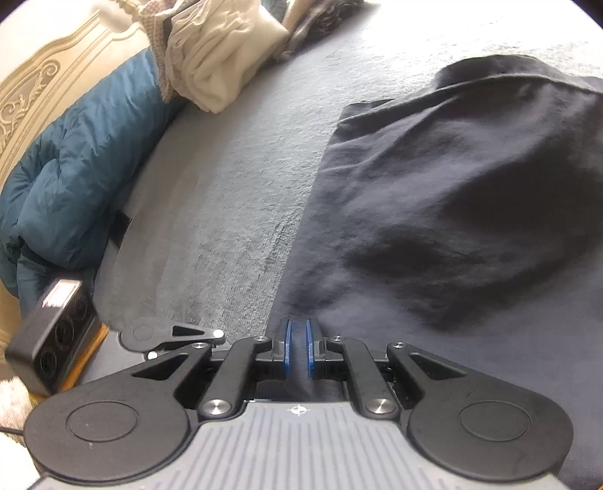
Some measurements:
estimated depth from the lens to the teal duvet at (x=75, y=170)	0.54 meters
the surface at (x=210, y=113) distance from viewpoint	0.50 meters
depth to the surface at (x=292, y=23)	0.39 meters
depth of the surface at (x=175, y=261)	0.34 meters
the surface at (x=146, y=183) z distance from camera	0.57 meters
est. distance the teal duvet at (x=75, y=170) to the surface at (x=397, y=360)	0.82 meters
